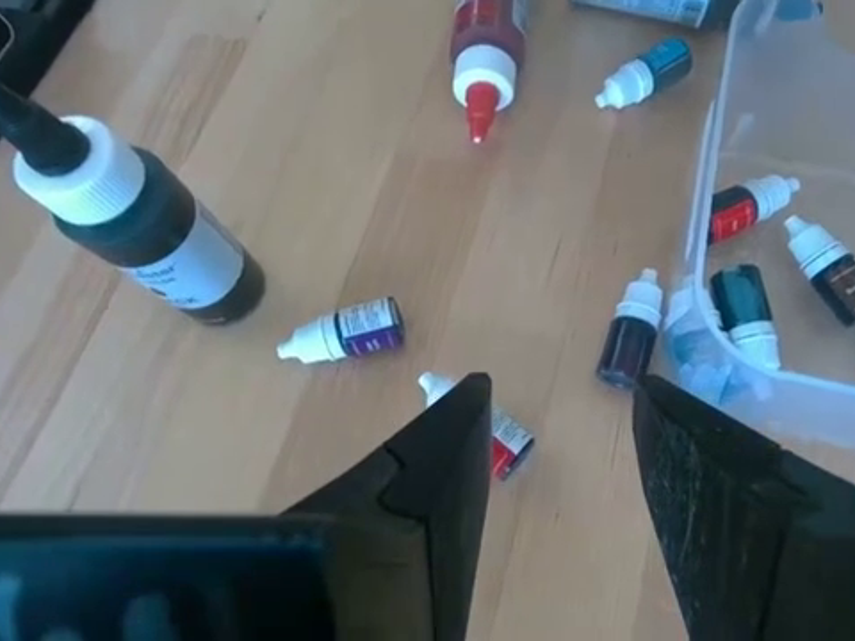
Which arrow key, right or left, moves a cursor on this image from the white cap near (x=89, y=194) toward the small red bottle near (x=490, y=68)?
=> right
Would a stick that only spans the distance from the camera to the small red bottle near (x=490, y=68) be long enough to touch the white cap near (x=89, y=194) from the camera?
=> yes
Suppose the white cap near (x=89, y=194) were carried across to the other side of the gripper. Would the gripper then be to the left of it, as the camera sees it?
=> yes
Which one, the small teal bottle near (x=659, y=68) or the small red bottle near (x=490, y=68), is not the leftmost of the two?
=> the small teal bottle
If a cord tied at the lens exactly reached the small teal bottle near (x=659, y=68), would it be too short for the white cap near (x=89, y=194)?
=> no
